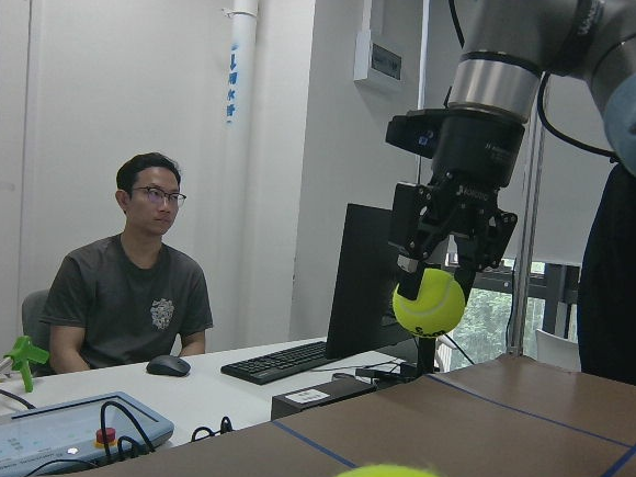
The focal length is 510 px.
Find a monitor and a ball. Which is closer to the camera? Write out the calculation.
Monitor: pixel (364, 325), depth ≈ 109.3 cm
Ball: pixel (430, 316), depth ≈ 46.4 cm
Comparison: 46.4 < 109.3
Answer: ball
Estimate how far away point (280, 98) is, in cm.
236.2
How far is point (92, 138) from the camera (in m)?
2.172
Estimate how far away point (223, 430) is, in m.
0.798
